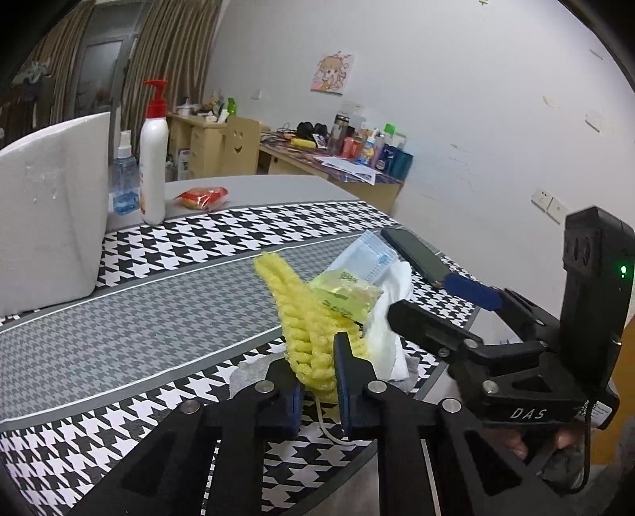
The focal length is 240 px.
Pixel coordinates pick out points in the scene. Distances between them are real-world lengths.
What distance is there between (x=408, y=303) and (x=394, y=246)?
309 millimetres

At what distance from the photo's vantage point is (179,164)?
1.964 m

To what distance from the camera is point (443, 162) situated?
957 millimetres

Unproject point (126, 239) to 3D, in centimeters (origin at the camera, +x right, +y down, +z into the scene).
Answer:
(-24.6, -4.6, 23.7)

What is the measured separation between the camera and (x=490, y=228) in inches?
35.05

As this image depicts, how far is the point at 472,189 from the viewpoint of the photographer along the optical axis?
0.903 metres

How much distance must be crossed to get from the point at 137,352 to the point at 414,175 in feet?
4.090

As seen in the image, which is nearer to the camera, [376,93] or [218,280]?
[218,280]

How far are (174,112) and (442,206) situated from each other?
2.855m

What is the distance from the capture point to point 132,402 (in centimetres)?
11.5

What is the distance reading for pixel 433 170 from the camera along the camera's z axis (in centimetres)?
100.1

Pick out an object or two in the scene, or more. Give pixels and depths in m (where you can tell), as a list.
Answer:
- yellow foam net (305,329)
- houndstooth cloth (118,329): 0.152 m

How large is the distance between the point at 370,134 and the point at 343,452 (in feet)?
4.272

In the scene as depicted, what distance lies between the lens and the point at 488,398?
0.062 metres

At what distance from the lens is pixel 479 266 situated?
3.188 ft

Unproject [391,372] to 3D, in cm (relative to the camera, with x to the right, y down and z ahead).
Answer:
(5.8, 7.7, 18.1)

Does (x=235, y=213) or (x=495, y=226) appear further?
(x=495, y=226)

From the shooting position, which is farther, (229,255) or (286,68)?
(286,68)
